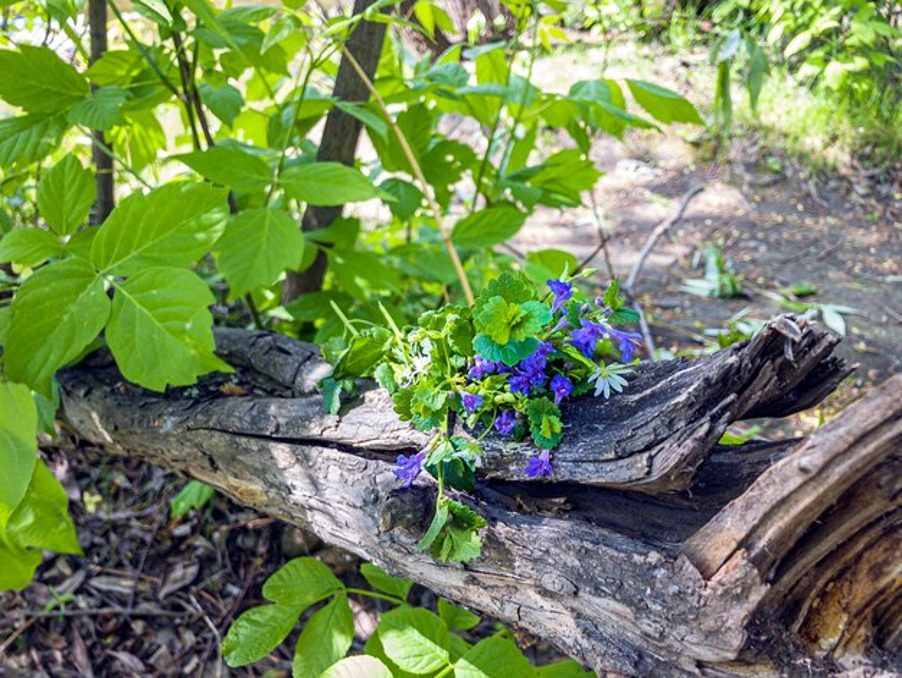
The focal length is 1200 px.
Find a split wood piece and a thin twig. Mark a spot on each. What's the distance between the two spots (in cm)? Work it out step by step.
Split wood piece: at (592, 426), depth: about 60.1 cm
Thin twig: at (417, 175), depth: about 83.3 cm
Offset across the image: about 18.3 cm
Depth offset = 83.3 - 60.1 = 23.2 cm
Straight-line distance = sqrt(offset across the image^2 + depth offset^2) = sqrt(18.3^2 + 23.2^2) = 29.5 cm
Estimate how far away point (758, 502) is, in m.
0.524
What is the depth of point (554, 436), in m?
0.592
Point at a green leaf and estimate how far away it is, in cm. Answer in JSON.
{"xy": [54, 320], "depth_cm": 64.5}
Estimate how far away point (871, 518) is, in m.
0.525
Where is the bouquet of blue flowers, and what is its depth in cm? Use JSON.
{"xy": [490, 381], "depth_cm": 60.5}
